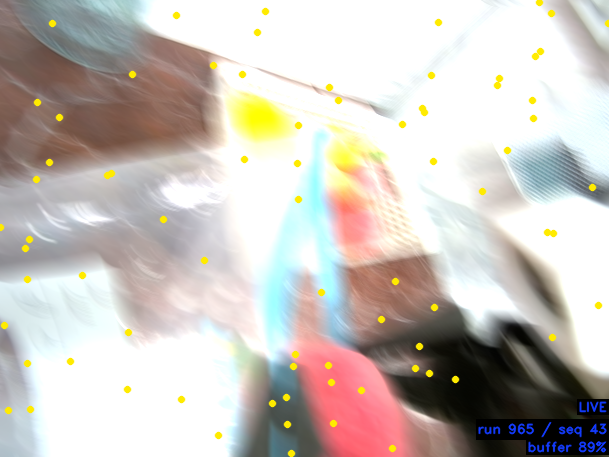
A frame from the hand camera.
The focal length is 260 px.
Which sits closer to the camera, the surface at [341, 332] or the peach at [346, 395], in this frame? the peach at [346, 395]
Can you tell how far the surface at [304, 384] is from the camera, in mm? approximately 80 mm
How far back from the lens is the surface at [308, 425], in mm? approximately 65 mm
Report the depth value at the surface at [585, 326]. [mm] approximately 74 mm
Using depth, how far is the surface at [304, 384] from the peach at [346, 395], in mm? approximately 22 mm
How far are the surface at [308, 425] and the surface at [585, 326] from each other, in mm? approximately 77 mm
